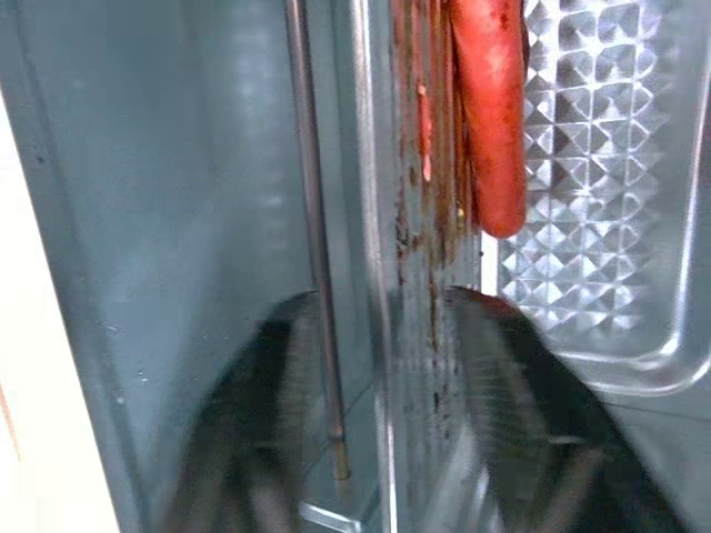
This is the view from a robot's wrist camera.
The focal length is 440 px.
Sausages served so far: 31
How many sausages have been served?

31 sausages have been served so far.

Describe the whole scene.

A red sausage lies at the top, beside a shiny metal tray with a raised diamond pattern. The ridged metal next to it is stained with brown grease, and a thin metal rod runs along a grey metal area on the left. Two dark, blurry gripper fingers reach in from the bottom.

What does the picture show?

A gripper's dark fingers reach over a greasy metal cooking surface with a red sausage and a patterned metal tray.

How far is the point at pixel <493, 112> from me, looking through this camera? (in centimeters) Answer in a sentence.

Its depth is about 14.5 cm.

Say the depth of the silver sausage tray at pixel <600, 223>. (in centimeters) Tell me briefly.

Close to 22.5 cm.

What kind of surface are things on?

A grey metal surface

